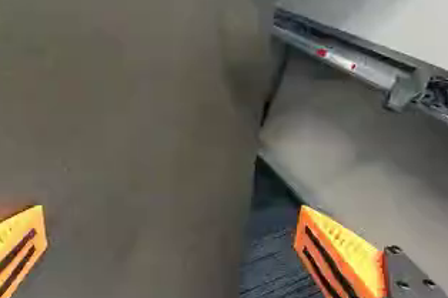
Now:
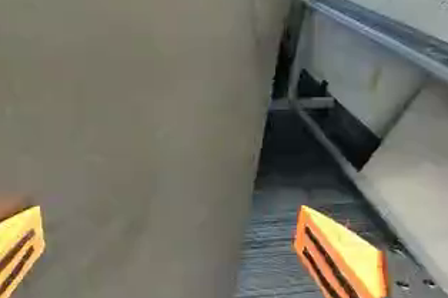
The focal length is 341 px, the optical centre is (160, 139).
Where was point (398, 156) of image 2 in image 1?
[285, 116]
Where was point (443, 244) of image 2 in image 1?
[330, 186]
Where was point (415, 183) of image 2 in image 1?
[301, 139]
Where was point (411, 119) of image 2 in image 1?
[287, 83]
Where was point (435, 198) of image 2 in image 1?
[317, 149]
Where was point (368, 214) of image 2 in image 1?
[271, 175]
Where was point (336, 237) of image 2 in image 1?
on the gripper
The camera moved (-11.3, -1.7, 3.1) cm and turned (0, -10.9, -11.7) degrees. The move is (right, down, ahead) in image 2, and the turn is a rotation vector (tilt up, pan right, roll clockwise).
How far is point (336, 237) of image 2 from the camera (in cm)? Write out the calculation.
Match in image 1: it moves with the camera, so can't triangulate
Depth by eye ≈ 14.8 cm
